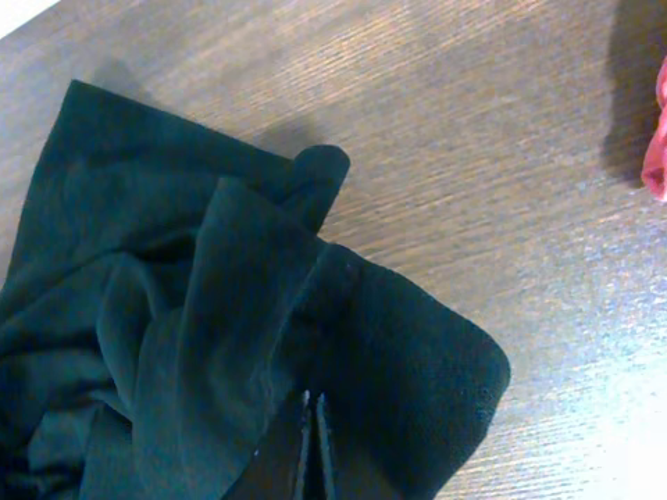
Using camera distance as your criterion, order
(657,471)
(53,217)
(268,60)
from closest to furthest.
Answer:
(657,471), (268,60), (53,217)

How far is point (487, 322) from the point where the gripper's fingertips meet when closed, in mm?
153

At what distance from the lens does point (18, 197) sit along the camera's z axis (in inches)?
12.26

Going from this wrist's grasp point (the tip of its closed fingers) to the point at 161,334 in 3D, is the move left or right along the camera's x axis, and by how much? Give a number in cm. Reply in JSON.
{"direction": "left", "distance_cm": 9.2}

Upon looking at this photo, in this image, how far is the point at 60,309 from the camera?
0.932 feet

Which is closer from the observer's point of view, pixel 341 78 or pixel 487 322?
pixel 487 322

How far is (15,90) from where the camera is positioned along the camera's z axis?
31.2cm

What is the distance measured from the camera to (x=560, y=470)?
0.709ft

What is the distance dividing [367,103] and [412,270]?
9.2 cm

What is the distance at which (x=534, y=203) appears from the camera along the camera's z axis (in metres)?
0.22

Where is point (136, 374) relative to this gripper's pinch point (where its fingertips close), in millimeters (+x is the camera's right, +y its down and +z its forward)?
(-110, 38, 162)

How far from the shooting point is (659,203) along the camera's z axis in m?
0.21

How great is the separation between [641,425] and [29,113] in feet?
1.34

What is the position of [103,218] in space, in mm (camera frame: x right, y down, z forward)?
(-147, -20, 280)

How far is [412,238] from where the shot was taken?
0.774ft

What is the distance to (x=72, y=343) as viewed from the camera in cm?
28.5

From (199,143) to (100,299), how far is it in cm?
11.5

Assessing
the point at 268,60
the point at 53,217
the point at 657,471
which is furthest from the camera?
the point at 53,217

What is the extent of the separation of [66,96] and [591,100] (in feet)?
1.02

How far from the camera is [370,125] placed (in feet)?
0.80

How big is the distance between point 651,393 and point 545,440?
5.0 centimetres

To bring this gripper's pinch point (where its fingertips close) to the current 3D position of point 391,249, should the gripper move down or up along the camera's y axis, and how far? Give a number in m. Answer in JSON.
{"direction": "up", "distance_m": 0.035}

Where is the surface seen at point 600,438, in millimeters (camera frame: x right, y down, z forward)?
(123, 87, 212)

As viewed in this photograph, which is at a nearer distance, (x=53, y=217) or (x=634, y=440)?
(x=634, y=440)

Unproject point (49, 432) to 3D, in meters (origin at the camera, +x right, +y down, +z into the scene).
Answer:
(-0.184, 0.119, 0.282)

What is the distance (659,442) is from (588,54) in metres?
0.18
